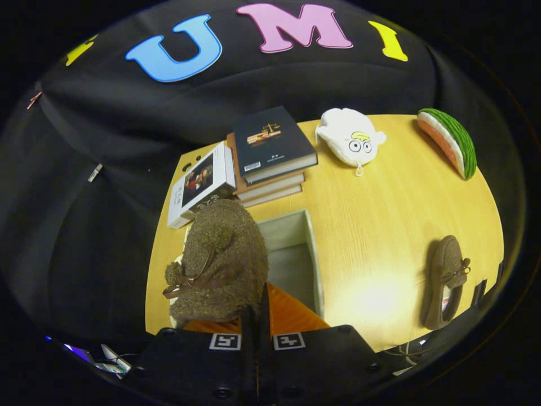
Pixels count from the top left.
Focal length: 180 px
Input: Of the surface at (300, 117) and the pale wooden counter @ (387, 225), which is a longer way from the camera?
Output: the surface at (300, 117)
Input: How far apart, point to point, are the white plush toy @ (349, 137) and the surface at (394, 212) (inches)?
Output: 8.9 inches
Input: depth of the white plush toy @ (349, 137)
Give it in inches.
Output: 15.4 inches
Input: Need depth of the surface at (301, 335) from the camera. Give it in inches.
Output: 2.5 inches
